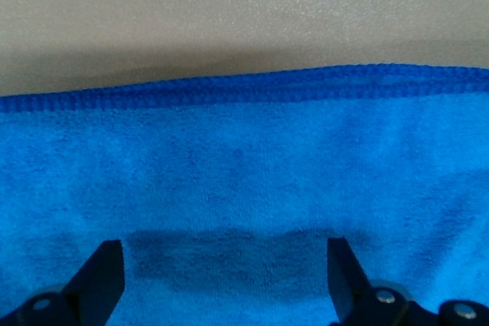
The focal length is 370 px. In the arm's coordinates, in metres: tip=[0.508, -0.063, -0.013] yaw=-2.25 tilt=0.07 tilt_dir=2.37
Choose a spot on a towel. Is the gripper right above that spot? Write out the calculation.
Towel: at (223, 179)
Spot straight below the gripper: (225, 248)
Gap right in the picture: about 0.000 m
Gap up in the picture: about 0.036 m
Picture right, in the arm's axes = (cos(yaw), sin(yaw)) = (cos(-2.25), sin(-2.25)) = (-0.628, -0.778)
Picture up, in the arm's axes = (-sin(yaw), cos(yaw)) = (0.778, -0.628)
Move = gap right * picture right + gap up * picture up = 0.000 * (-0.628, -0.778) + 0.036 * (0.778, -0.628) = (0.028, -0.023) m
Goal = tip + move = (0.508, -0.063) + (0.028, -0.023) = (0.536, -0.086) m
Length of the move = sqrt(0.028^2 + (-0.023)^2) = 0.036 m
Lined up (within 0.02 m)? 0.036 >= 0.02, so no
